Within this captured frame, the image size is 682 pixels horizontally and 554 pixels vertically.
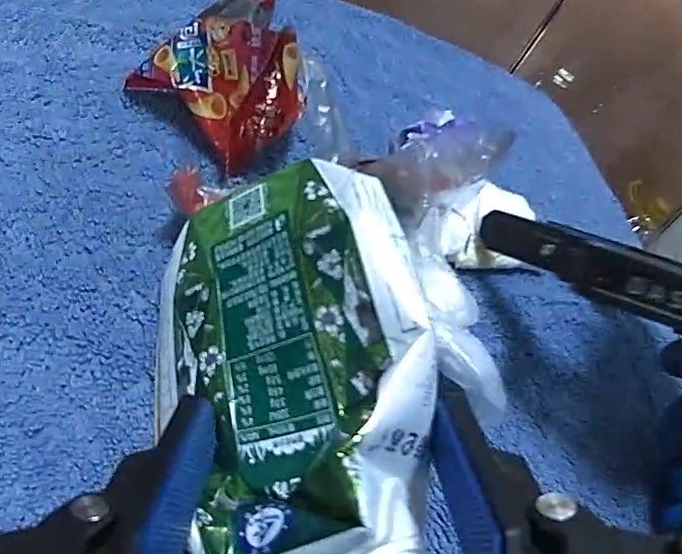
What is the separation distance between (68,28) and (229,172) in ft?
0.451

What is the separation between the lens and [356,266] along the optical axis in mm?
124

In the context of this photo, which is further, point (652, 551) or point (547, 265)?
point (547, 265)

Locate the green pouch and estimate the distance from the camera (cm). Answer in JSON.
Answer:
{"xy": [281, 377], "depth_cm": 12.1}

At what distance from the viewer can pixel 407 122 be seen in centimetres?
31.5

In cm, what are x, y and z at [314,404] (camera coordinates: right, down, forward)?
(-0.6, 2.8, 11.4)

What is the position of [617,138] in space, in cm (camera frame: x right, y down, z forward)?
(54.0, -26.8, 90.1)

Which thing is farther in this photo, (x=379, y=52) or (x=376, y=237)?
(x=379, y=52)

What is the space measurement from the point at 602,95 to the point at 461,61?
2.005 ft

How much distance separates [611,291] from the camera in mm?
178

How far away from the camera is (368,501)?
102 millimetres

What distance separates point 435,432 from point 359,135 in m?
0.203

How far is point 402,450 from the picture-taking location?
4.39 inches

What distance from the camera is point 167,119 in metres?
0.228

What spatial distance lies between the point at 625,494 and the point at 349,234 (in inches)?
7.58

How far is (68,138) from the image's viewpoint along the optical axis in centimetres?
19.6

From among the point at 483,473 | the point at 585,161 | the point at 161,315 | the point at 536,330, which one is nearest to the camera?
the point at 483,473

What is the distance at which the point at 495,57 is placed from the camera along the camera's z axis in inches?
36.18

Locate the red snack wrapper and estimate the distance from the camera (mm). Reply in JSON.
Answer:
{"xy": [229, 77], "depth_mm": 215}
